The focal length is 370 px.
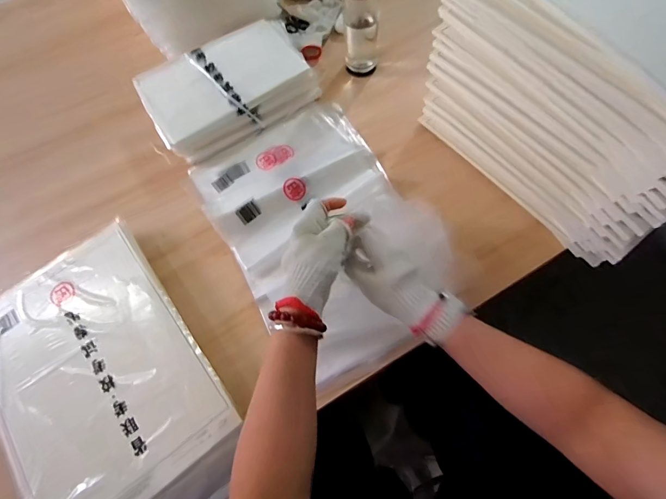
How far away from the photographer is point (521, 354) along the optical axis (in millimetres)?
380

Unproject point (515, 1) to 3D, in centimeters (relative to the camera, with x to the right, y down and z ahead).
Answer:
(20.1, -27.3, 40.4)

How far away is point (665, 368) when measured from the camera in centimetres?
129.4

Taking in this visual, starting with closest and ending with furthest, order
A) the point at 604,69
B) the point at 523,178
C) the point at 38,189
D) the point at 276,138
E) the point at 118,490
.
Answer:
the point at 604,69
the point at 118,490
the point at 523,178
the point at 276,138
the point at 38,189

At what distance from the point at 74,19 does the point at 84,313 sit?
2.319ft

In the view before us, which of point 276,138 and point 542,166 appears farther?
point 276,138

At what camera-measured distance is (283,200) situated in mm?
635

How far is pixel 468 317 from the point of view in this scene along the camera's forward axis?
0.396 meters

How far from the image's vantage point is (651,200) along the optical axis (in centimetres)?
39.7

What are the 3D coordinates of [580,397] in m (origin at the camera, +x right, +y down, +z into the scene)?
(0.232, 0.139, 0.344)

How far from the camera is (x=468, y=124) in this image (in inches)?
23.02

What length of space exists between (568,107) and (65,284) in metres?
0.742

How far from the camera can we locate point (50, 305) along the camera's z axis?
1.852 feet

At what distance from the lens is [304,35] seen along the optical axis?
764mm

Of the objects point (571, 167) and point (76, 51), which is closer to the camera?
point (571, 167)

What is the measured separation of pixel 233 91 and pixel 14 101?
49.8 centimetres

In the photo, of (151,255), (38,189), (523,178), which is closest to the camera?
(523,178)

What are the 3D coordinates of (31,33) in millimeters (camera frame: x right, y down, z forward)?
(-654, -468, 798)

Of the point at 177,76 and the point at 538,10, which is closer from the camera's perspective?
the point at 538,10

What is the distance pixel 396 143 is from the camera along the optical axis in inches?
26.12

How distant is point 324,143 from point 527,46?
0.359 metres

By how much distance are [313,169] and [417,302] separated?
33.8cm

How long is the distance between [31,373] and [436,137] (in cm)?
73.0
